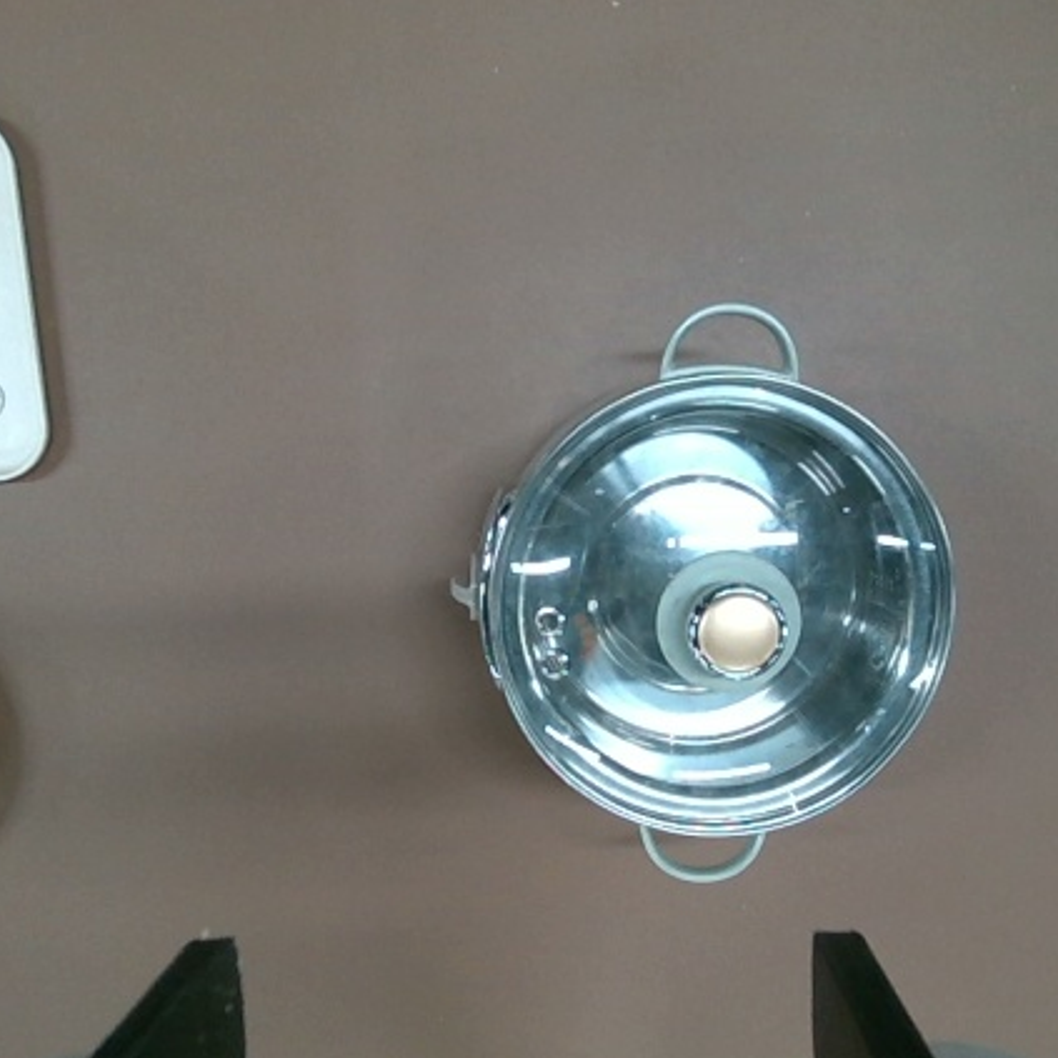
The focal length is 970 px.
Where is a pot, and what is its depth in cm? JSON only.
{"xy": [704, 594], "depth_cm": 46.3}
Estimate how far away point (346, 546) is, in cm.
61.6
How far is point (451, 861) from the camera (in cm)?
64.8
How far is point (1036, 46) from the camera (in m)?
0.579
